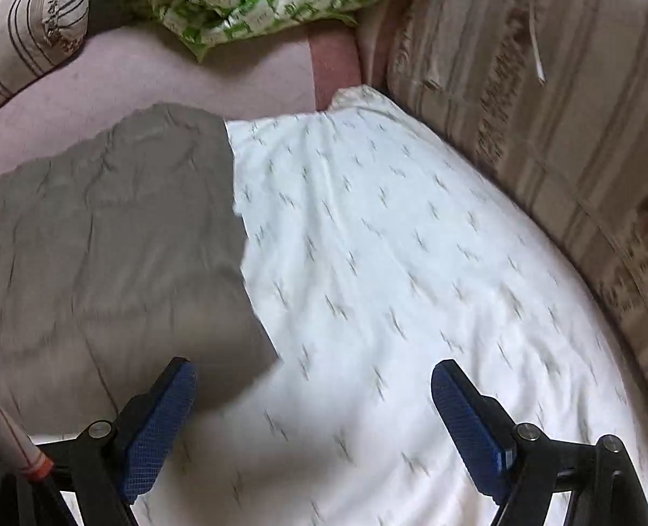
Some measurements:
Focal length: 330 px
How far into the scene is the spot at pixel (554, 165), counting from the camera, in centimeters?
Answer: 28.9 centimeters.
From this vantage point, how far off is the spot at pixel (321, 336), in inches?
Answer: 10.2 inches.
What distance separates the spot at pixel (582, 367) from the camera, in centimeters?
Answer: 22.1 centimeters.
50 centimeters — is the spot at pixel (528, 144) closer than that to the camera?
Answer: Yes.
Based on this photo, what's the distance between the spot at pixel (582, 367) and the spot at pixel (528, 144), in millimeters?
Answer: 253 millimeters.
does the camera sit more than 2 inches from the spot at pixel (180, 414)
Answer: Yes.
